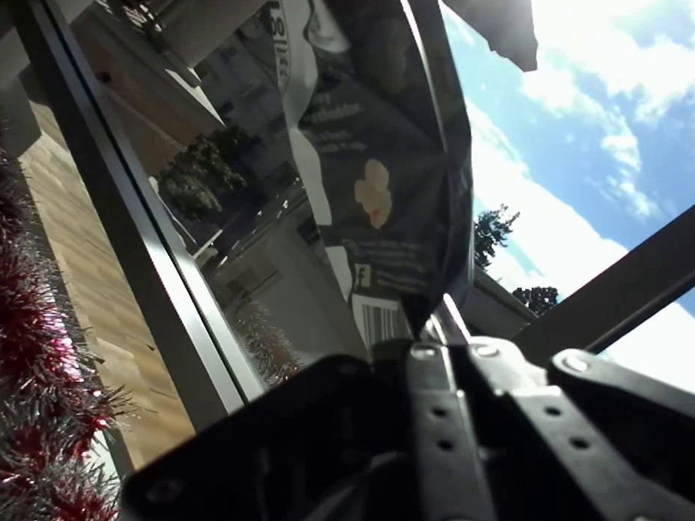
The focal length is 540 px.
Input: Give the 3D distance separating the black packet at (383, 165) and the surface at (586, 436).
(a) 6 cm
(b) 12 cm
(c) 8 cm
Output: (c) 8 cm
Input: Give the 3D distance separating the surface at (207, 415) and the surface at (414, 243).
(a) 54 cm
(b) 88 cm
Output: (a) 54 cm
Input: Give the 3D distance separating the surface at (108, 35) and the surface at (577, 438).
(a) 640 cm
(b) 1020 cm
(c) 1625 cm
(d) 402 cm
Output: (d) 402 cm
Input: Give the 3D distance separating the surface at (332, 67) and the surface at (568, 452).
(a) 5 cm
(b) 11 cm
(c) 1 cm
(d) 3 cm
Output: (b) 11 cm
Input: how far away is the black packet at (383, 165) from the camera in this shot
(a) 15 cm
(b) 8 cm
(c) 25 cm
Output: (a) 15 cm
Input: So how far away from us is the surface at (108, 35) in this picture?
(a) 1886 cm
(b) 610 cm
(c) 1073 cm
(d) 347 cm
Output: (d) 347 cm
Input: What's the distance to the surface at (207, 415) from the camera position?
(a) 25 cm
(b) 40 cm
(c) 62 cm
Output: (c) 62 cm
